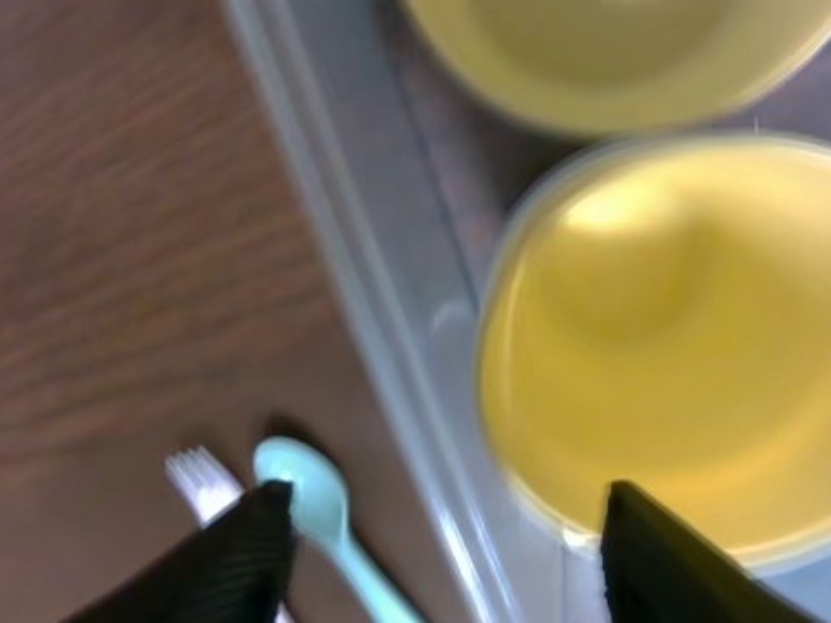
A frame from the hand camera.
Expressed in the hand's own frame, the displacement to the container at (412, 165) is 0.009 m left, 0.029 m up and 0.142 m forward.
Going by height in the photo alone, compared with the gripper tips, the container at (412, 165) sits higher.
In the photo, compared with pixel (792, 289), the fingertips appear lower.
